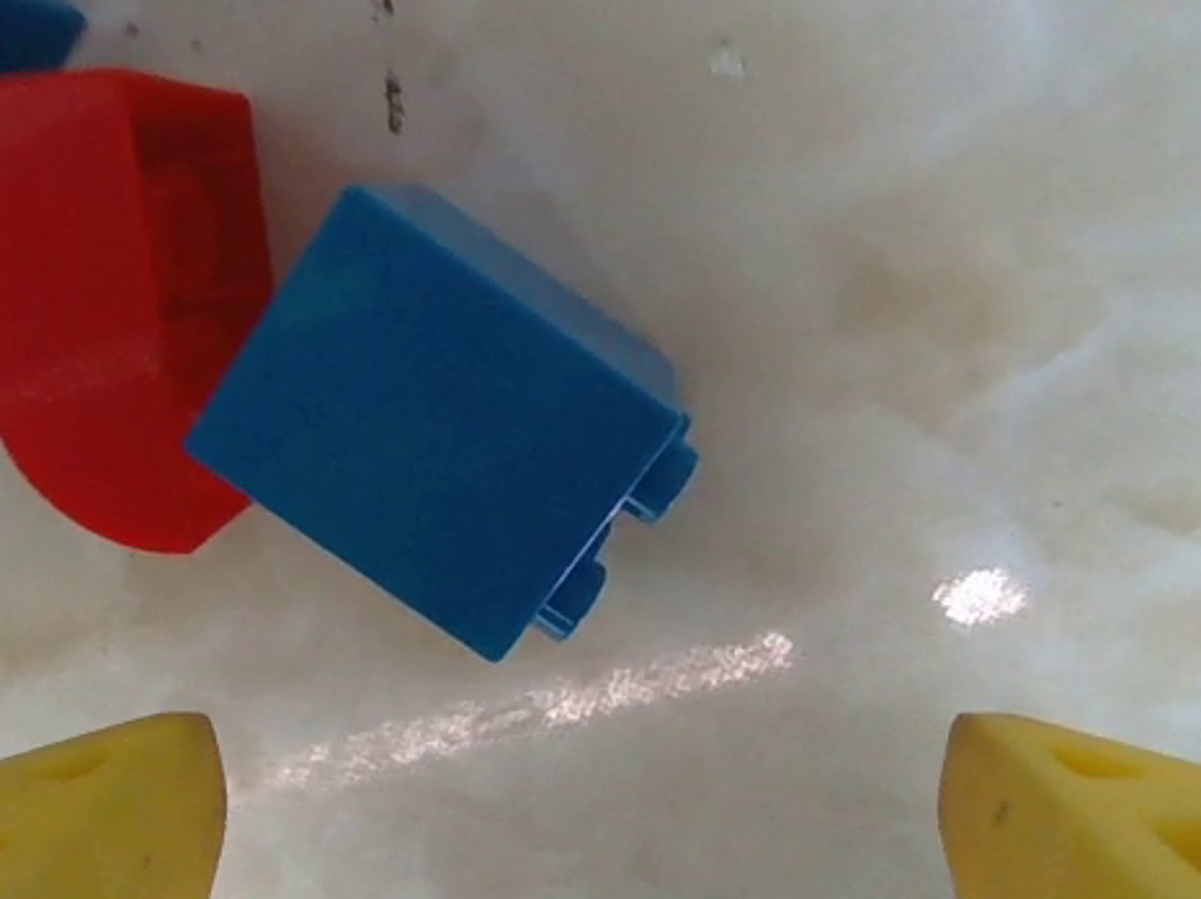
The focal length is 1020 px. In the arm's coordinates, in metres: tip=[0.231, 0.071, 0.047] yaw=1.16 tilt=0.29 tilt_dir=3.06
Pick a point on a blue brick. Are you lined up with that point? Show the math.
Blue brick: pixel (436, 410)
Spot straight below the gripper: (610, 598)
Offset right in the picture ≈ -0.015 m
Offset up in the picture ≈ 0.032 m
Picture right, in the arm's axes = (cos(yaw), sin(yaw)) = (cos(1.16), sin(1.16)) = (0.399, 0.917)
Picture up, in the arm's axes = (-sin(yaw), cos(yaw)) = (-0.917, 0.399)
Move = offset right × picture right + offset up × picture up = -0.015 × (0.399, 0.917) + 0.032 × (-0.917, 0.399) = (-0.035, -0.001) m
Goal = tip + move = (0.231, 0.071) + (-0.035, -0.001) = (0.196, 0.070) m
Length of the move = √((-0.035)² + (-0.001)²) = 0.035 m
Lined up (within 0.02 m)? 0.035 ≥ 0.02, so no
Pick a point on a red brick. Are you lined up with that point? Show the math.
Red brick: pixel (101, 331)
Spot straight below the gripper: (610, 598)
Offset right in the picture ≈ -0.048 m
Offset up in the picture ≈ 0.039 m
Picture right, in the arm's axes = (cos(yaw), sin(yaw)) = (cos(1.16), sin(1.16)) = (0.399, 0.917)
Picture up, in the arm's axes = (-sin(yaw), cos(yaw)) = (-0.917, 0.399)
Move = offset right × picture right + offset up × picture up = -0.048 × (0.399, 0.917) + 0.039 × (-0.917, 0.399) = (-0.055, -0.028) m
Goal = tip + move = (0.231, 0.071) + (-0.055, -0.028) = (0.176, 0.043) m
Length of the move = √((-0.055)² + (-0.028)²) = 0.062 m
Lined up (within 0.02 m)? 0.062 ≥ 0.02, so no
